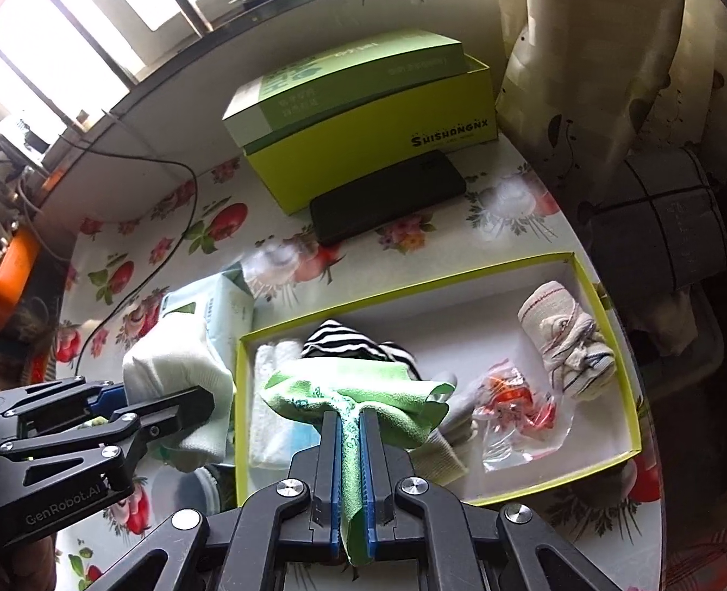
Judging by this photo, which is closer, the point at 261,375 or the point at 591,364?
the point at 591,364

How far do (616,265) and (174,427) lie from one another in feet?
1.866

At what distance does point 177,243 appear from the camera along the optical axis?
1.492 feet

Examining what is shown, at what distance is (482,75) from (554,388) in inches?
11.98

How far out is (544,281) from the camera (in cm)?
23.7

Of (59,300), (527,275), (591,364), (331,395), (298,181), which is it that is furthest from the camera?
(59,300)

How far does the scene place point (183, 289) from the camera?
299mm

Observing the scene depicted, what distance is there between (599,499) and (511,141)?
38.2 centimetres

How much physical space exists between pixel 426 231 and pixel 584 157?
25.3cm

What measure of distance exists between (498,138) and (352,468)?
391 millimetres

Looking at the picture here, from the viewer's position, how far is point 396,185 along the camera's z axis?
13.48 inches

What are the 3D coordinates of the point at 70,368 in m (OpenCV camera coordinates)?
(-0.510, 0.109, 0.406)

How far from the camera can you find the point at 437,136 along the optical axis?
34.0 cm

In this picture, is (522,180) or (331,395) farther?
(522,180)

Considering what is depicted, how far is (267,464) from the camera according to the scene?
8.65 inches

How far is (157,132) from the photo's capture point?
0.416 meters

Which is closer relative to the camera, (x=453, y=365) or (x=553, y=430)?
(x=553, y=430)

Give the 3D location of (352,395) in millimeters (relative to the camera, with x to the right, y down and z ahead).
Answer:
(-4, 42, 137)

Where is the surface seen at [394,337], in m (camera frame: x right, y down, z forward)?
(0.025, 0.033, 0.262)

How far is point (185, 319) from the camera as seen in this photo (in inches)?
6.28

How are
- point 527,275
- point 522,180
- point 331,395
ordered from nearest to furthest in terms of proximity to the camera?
point 331,395
point 527,275
point 522,180

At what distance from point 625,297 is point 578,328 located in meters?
0.369

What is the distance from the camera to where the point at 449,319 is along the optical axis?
0.255 m
